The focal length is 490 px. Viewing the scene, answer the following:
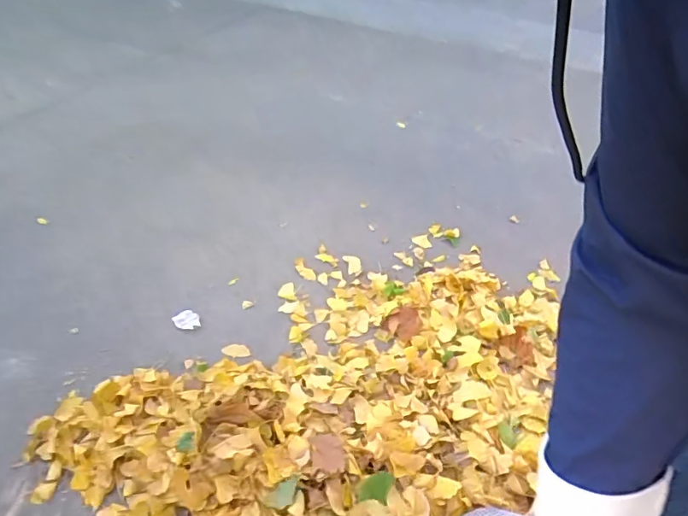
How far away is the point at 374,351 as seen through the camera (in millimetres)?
1210

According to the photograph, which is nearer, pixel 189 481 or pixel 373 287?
pixel 189 481

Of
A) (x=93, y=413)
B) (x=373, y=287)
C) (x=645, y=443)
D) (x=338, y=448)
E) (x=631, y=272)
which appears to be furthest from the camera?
(x=373, y=287)

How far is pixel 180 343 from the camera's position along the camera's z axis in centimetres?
126.5

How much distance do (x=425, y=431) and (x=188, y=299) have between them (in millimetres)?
752

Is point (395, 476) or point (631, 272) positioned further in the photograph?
point (395, 476)

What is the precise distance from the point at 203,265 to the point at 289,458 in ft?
2.311

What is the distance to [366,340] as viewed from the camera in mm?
1258

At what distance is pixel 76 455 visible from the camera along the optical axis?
995 mm

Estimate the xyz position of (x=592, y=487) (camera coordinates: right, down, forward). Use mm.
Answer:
(187, 173, 371)

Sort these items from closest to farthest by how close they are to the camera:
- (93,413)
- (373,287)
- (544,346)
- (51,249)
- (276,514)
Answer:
(276,514)
(93,413)
(544,346)
(373,287)
(51,249)

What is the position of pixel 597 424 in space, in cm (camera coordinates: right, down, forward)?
(18.6, 12.2, 36.2)

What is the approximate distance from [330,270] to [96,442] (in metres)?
0.733

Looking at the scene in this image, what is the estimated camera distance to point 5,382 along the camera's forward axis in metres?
1.145

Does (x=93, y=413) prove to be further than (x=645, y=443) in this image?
Yes

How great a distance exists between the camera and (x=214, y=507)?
89.4 centimetres

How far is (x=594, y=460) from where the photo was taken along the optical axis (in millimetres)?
364

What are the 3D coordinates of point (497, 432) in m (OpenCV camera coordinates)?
(0.322, 0.366, 1.032)

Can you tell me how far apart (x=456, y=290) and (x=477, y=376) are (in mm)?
288

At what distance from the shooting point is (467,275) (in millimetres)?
1425

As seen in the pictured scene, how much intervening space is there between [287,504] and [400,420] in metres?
0.276

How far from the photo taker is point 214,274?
4.735 feet

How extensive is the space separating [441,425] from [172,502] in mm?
549
